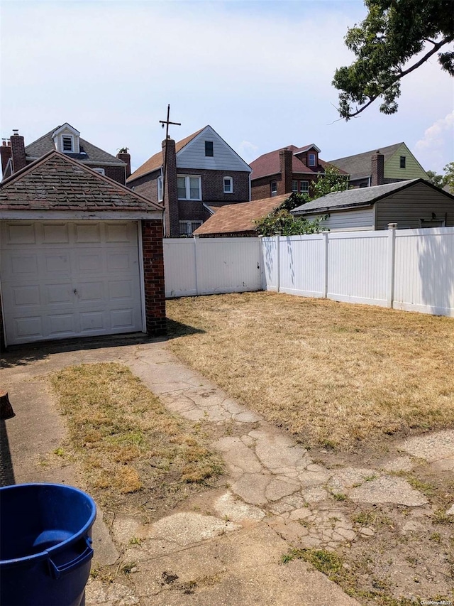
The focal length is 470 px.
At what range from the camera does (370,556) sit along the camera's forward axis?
2.76 metres

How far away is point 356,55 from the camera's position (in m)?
13.0

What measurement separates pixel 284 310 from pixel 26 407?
27.2ft

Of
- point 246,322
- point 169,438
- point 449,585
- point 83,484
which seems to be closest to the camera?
point 449,585

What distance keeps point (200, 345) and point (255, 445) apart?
4.34m

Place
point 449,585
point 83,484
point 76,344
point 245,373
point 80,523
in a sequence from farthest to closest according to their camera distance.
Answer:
point 76,344 → point 245,373 → point 83,484 → point 449,585 → point 80,523

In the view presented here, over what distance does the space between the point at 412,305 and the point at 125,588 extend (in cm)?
1057

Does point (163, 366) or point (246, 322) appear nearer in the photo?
point (163, 366)

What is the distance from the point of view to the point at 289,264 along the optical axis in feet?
54.2

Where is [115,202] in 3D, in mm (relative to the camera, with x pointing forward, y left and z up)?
(9344, 2220, 2001)

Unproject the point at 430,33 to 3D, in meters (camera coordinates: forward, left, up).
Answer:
(11.45, -4.95, 6.56)

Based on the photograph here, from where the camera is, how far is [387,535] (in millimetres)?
2971

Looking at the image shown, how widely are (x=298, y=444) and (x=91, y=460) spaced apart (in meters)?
1.86

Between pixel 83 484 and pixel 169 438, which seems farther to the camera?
pixel 169 438

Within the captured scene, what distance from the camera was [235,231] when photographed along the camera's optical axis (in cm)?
2258

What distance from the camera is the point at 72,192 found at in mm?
9258

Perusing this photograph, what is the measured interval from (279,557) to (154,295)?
7.57 m

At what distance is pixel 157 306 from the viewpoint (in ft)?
32.7

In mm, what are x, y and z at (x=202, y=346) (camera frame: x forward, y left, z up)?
(8562, 446, -788)

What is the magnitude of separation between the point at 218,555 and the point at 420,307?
9926mm

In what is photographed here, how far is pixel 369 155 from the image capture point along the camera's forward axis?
133ft

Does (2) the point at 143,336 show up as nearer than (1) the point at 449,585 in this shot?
No

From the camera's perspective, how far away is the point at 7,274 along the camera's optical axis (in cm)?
903
